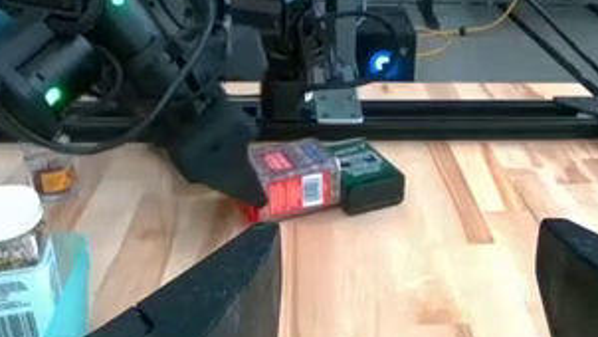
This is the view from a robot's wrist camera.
From this vantage point, how far off is the spot at 379,294?
482 millimeters
From the camera, how far is the spot at 567,119?
718 millimeters
If I'm looking through this camera, how far away is the spot at 563,286?
93 millimeters
